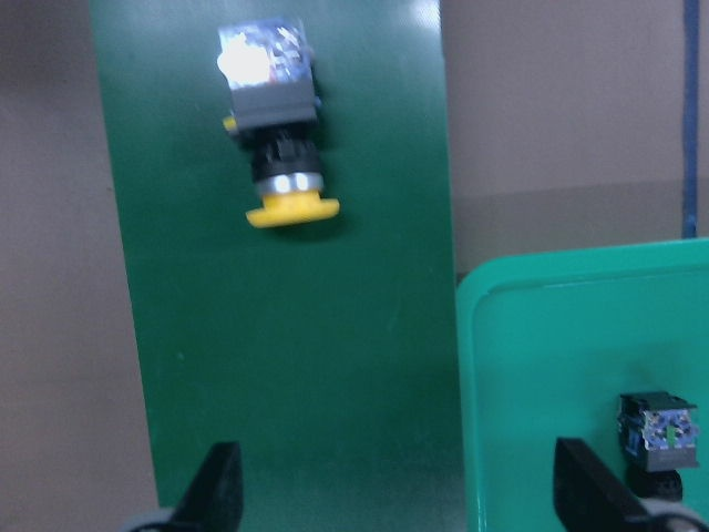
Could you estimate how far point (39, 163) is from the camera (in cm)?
27.5

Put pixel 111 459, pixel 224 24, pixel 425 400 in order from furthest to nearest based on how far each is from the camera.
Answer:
pixel 111 459, pixel 425 400, pixel 224 24

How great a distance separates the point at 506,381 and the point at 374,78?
192 millimetres

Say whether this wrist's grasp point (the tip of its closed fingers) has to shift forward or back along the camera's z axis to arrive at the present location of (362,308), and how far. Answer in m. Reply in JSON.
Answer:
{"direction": "forward", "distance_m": 0.063}

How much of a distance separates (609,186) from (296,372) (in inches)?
8.32

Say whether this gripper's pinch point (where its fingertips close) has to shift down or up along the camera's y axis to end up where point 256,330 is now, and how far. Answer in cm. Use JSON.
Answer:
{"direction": "up", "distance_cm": 3.1}

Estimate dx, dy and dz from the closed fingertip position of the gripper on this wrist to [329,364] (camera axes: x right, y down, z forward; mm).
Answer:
(-25, -16, 64)

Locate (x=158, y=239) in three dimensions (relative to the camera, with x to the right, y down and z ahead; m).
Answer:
(-0.084, -0.009, 0.214)

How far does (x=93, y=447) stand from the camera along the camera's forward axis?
0.296 metres

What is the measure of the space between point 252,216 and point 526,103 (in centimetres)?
17.6

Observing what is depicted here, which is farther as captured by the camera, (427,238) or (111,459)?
(111,459)

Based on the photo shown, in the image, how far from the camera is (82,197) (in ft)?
0.912

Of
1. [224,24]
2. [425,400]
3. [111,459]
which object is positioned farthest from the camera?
[111,459]

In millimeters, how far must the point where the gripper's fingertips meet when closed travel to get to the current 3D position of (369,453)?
75

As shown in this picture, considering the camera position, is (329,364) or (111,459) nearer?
(329,364)

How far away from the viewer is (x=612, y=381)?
0.309 metres

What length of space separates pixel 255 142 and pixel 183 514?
0.142 metres

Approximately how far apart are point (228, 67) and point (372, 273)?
100 millimetres

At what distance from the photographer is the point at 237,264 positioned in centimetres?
21.7

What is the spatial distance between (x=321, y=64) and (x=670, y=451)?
28.6 centimetres

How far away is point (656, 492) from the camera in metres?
0.303

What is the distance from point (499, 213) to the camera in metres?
0.296

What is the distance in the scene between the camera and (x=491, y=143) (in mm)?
292

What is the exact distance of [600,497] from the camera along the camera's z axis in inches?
4.61

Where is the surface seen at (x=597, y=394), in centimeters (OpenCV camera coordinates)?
(14.3, 8.0, 31.0)

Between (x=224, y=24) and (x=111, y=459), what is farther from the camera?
(x=111, y=459)

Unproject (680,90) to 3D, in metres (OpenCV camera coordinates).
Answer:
(0.186, -0.100, 0.296)
